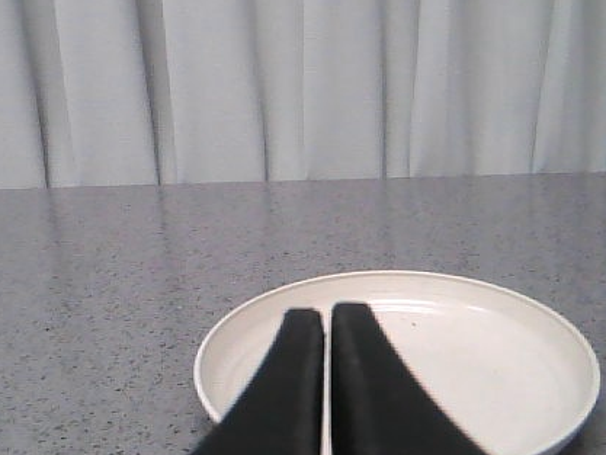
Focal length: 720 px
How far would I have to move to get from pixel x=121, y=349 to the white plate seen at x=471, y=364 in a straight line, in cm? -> About 20cm.
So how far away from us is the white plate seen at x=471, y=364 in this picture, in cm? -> About 39cm.
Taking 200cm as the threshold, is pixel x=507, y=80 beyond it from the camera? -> Nope.
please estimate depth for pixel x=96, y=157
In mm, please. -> About 785mm.
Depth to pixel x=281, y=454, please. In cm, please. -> About 8cm.
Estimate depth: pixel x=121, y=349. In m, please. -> About 0.44m.
